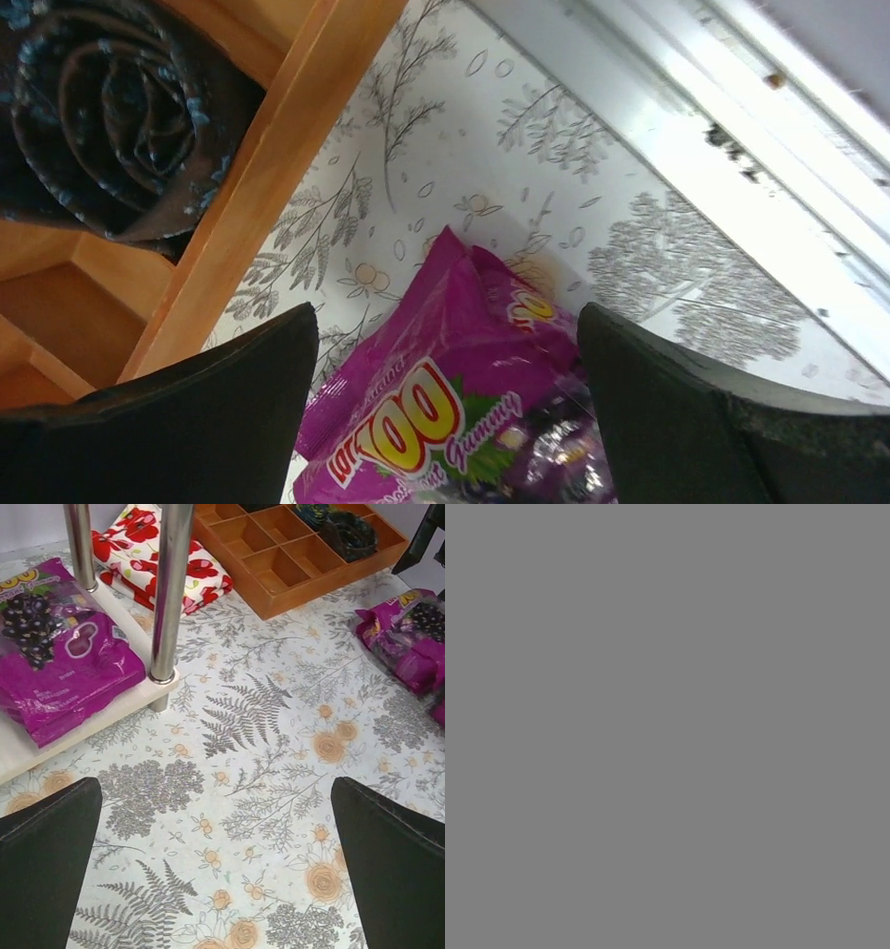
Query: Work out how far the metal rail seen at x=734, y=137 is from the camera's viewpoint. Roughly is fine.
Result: 170 mm
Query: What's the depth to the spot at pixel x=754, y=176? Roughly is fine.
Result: 172 mm
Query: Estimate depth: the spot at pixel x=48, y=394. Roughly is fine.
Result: 265 mm
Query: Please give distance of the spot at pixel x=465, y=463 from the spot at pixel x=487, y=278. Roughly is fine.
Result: 63 mm
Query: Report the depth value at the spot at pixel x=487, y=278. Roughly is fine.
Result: 168 mm
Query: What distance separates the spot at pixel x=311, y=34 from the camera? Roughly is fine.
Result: 143 mm
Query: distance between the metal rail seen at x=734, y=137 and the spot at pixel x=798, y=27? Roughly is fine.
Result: 40 mm
